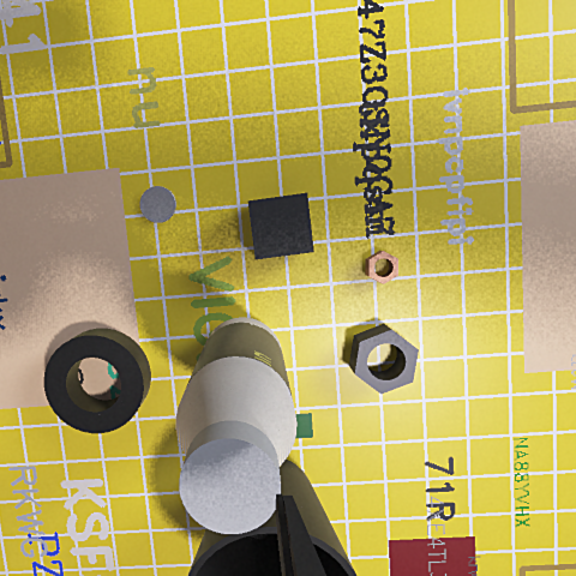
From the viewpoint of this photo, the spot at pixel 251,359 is 7.6 inches away.
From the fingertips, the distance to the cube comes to 6.5 inches.
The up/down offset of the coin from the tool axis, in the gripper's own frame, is 1.5 inches up.
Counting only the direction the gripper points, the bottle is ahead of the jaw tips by 1.5 inches.
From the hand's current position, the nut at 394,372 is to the right.
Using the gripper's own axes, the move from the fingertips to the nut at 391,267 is 5.1 inches right, 0.3 inches up and 6.5 inches forward.
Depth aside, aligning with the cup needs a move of 2.4 inches right and 6.2 inches down.
